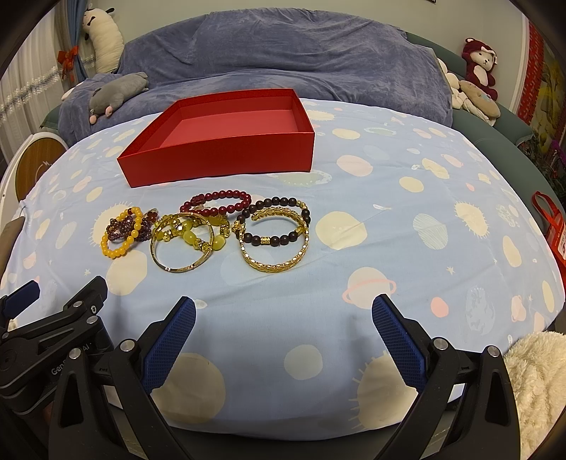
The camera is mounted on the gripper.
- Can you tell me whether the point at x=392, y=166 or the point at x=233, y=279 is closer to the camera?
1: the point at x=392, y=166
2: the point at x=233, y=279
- 2
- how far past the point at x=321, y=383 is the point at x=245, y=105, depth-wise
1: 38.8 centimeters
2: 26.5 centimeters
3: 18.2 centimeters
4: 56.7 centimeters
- 2
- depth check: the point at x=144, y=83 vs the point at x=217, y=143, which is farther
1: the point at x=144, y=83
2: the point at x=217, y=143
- 1
